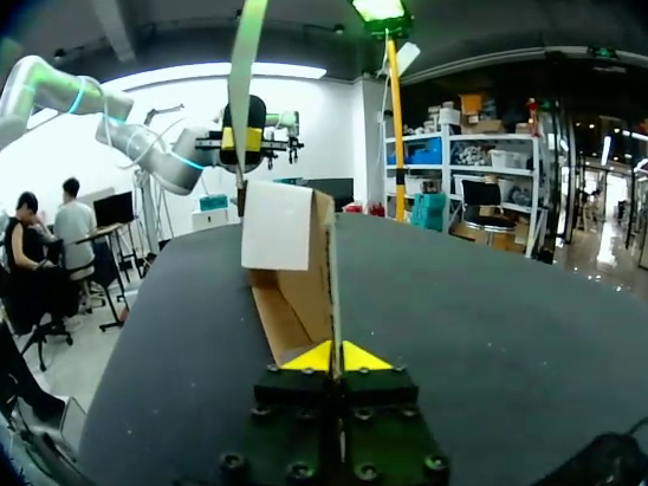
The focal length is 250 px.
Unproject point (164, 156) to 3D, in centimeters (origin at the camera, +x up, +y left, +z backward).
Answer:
(19.7, 36.4, -45.5)

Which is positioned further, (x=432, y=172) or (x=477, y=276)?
(x=432, y=172)

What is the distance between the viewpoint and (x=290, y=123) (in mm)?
1433

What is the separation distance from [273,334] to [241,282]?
15.4 cm

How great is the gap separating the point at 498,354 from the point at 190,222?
10.688ft

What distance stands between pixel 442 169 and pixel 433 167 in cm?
13.6

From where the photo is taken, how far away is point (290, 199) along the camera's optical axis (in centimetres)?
13.2

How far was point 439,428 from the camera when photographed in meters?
0.113

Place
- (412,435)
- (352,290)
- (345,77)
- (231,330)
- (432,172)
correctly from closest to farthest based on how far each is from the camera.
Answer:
(412,435) → (231,330) → (352,290) → (432,172) → (345,77)

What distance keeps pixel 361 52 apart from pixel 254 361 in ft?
14.355

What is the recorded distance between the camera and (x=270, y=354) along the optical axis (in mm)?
202

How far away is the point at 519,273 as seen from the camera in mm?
326

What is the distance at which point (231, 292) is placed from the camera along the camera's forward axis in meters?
0.325

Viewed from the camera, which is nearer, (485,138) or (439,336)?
(439,336)

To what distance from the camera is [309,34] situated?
2685 mm

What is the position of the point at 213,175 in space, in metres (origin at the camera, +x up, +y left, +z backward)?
(0.849, 1.398, -2.826)

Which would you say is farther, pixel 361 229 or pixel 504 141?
pixel 504 141

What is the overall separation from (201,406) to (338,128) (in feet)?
12.676

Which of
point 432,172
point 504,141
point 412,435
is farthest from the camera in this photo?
point 432,172

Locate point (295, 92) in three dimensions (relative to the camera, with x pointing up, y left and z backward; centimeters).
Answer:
(216.4, 43.7, -309.0)

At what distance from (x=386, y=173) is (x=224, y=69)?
2.772m

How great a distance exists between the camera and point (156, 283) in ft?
1.159

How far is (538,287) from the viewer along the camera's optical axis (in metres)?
0.267
